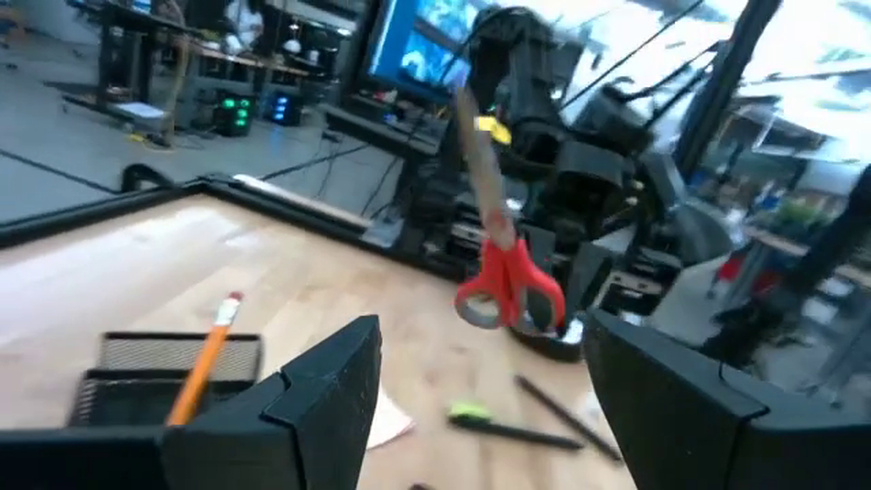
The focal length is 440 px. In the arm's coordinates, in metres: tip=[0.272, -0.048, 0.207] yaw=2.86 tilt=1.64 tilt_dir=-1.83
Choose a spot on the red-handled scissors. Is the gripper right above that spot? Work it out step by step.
Red-handled scissors: pixel (491, 301)
Where the gripper would land: below the picture
Error right in the picture ≈ 0.044 m
Error up in the picture ≈ 0.165 m
Picture right, in the arm's axes = (cos(yaw), sin(yaw)) = (cos(2.86), sin(2.86)) = (-0.961, 0.278)
Picture up, in the arm's axes = (-sin(yaw), cos(yaw)) = (-0.278, -0.961)
Move = error right · picture right + error up · picture up = 0.044 · (-0.961, 0.278) + 0.165 · (-0.278, -0.961) = (-0.088, -0.146) m
Target = tip + move = (0.272, -0.048) + (-0.088, -0.146) = (0.184, -0.194) m
Length of the move = √((-0.088)² + (-0.146)²) = 0.170 m
Lined up (within 0.02 m)? 0.170 ≥ 0.02, so no
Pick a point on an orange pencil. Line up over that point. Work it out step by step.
Orange pencil: pixel (185, 403)
Where the gripper would land: below the picture
Error right in the picture ≈ -0.095 m
Error up in the picture ≈ 0.081 m
Picture right, in the arm's axes = (cos(yaw), sin(yaw)) = (cos(2.86), sin(2.86)) = (-0.961, 0.278)
Picture up, in the arm's axes = (-sin(yaw), cos(yaw)) = (-0.278, -0.961)
Move = error right · picture right + error up · picture up = -0.095 · (-0.961, 0.278) + 0.081 · (-0.278, -0.961) = (0.069, -0.104) m
Target = tip + move = (0.272, -0.048) + (0.069, -0.104) = (0.341, -0.152) m
Length of the move = √(0.069² + (-0.104)²) = 0.125 m
Lined up already (within 0.02 m)? 0.125 ≥ 0.02, so no
